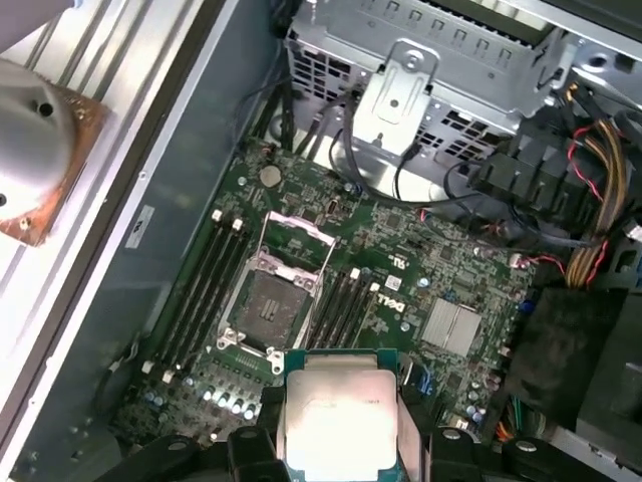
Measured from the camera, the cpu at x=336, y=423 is 15.0 cm away.
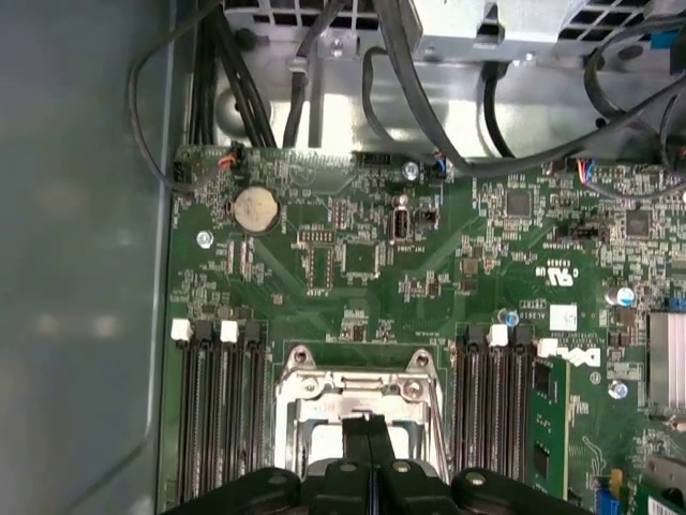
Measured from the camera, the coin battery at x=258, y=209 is 19.2 cm away.
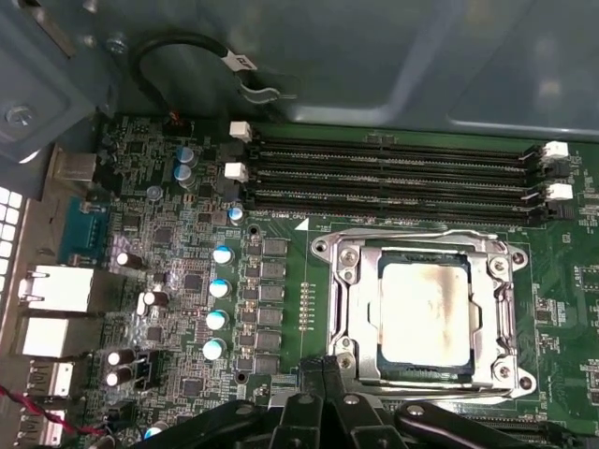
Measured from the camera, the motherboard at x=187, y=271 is 17.2 cm away.
